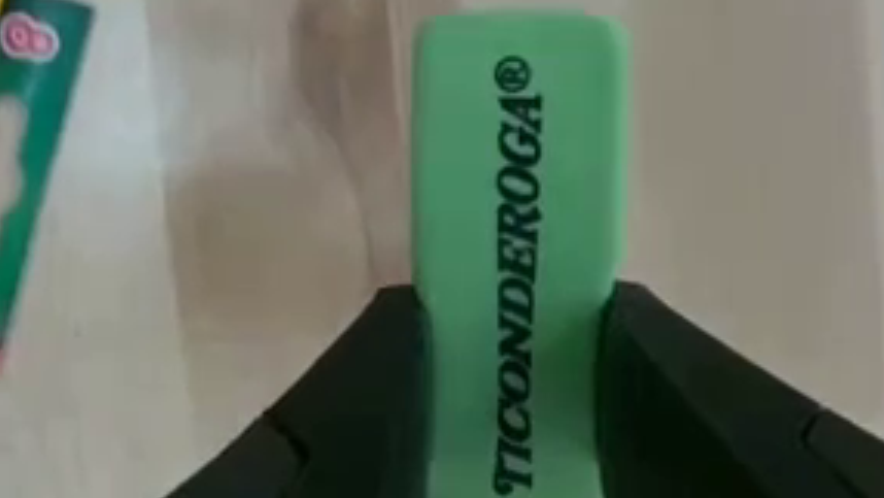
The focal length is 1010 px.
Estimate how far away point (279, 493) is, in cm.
6.5
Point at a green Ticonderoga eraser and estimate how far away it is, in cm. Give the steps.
Position in the image: (511, 252)
Edge pixels: (415, 281), (613, 281)
Size in the image = 613 - 415 = 198 px
Actual size: about 1.9 cm
Depth = focal length * actual size / size in the image = 1010 * 1.9 / 198 = 9.7 cm
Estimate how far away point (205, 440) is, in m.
0.19
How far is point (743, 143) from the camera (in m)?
0.19
